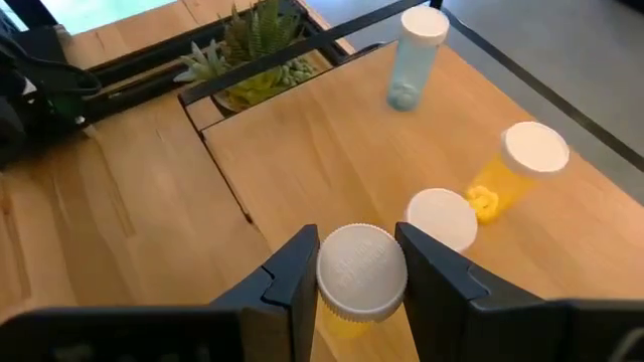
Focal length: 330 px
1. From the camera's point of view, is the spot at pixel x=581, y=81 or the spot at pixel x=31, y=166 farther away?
The spot at pixel x=581, y=81
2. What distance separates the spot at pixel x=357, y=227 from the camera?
96 mm
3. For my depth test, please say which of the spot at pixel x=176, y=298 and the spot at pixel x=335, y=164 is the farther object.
The spot at pixel x=176, y=298
